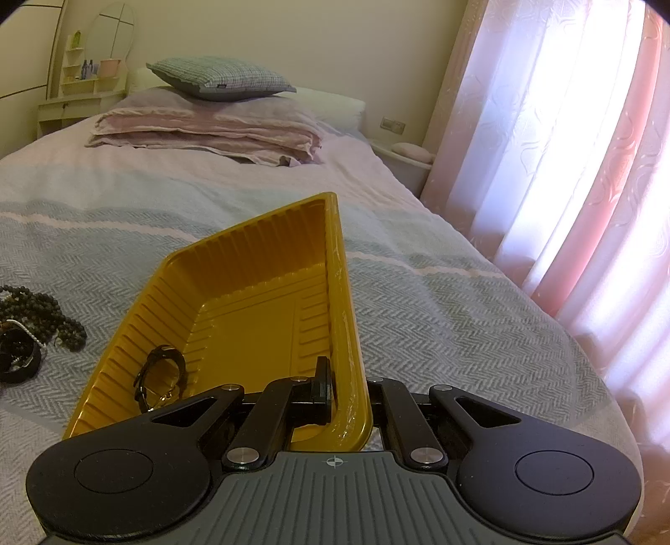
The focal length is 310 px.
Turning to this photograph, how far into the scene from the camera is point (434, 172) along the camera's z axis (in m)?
1.705

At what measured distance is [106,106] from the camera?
4.052 feet

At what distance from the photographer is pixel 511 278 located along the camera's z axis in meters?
1.150

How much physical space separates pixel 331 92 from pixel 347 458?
2123 mm

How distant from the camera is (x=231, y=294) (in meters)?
0.295

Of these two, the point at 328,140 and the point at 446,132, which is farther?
the point at 446,132

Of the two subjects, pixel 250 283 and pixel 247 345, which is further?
pixel 250 283

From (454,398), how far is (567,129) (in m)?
1.309

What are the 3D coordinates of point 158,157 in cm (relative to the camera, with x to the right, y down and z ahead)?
(-46.7, -35.1, 67.6)

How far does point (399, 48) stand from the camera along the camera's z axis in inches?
61.85

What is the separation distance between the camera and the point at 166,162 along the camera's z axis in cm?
65.7

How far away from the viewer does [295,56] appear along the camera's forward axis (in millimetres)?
1543

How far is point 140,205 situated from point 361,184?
1.994 feet

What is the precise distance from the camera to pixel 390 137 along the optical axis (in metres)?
1.981

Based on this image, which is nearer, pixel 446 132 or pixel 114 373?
pixel 114 373

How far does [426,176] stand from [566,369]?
1.614 meters

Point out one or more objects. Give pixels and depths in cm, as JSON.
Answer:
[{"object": "watch", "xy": [161, 377], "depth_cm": 20.1}]

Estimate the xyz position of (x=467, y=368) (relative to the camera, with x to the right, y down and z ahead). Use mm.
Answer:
(148, 88, 321)
